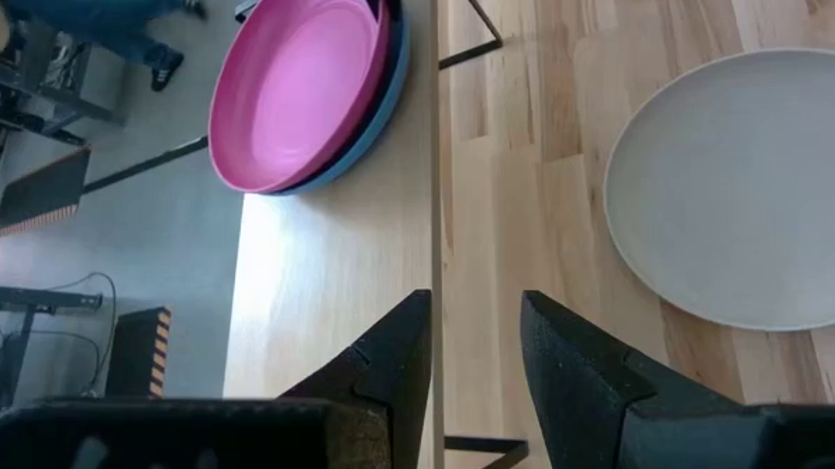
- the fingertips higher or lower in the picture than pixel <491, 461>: higher
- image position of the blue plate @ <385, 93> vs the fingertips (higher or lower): higher
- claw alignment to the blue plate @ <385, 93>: left 48 mm / up 38 mm
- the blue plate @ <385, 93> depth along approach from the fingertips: 223 mm
